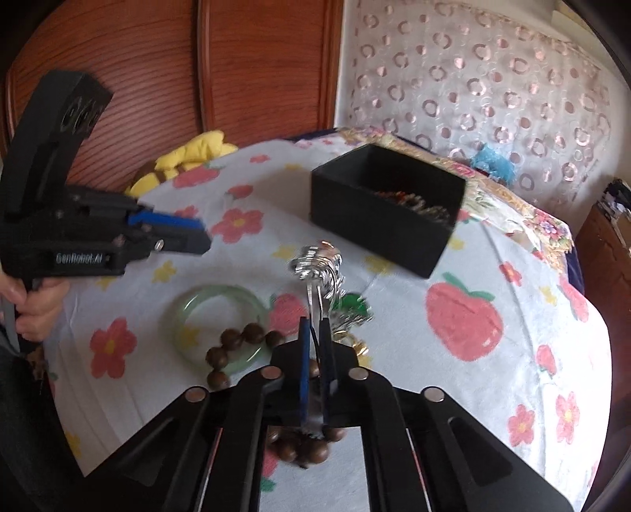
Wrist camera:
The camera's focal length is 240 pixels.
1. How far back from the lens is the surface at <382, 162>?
10.6 inches or so.
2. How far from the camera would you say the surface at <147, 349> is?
Around 5.4 inches.
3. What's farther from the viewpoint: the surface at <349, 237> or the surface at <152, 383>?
The surface at <349, 237>, by depth.
